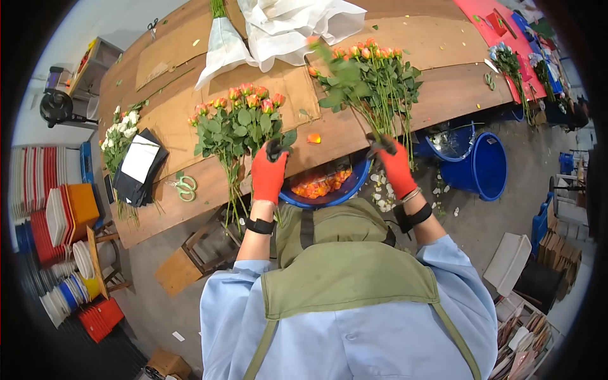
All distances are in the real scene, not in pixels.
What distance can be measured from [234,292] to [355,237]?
0.270 metres

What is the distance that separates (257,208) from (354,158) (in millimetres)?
703

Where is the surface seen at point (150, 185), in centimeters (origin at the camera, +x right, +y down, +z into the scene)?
(-62.4, -3.2, 59.9)

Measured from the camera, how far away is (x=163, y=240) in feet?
5.013

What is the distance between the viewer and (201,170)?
2.023ft

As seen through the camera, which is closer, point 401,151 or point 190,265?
point 401,151

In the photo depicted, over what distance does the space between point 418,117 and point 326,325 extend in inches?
27.52

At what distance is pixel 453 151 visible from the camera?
0.926 meters

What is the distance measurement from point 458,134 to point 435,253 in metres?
0.985

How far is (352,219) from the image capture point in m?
0.436

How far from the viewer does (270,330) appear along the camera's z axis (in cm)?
20.5

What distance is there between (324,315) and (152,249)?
241.0 cm

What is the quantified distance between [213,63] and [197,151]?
0.299 m

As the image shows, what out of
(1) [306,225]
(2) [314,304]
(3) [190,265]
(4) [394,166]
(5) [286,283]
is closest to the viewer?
(2) [314,304]

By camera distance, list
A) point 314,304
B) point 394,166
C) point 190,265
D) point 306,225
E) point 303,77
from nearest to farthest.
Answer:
point 314,304 → point 394,166 → point 306,225 → point 303,77 → point 190,265

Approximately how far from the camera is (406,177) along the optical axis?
0.382 meters

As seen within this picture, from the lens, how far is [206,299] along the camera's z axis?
11.58 inches

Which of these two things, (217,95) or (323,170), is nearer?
(217,95)

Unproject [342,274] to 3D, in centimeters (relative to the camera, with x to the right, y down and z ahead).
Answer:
(5.5, 12.0, 27.0)

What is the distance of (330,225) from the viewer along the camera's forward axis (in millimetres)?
430

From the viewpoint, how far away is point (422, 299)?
203 millimetres

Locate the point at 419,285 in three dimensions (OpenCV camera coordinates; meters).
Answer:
(0.166, 0.133, 0.225)

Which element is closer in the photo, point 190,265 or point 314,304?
point 314,304
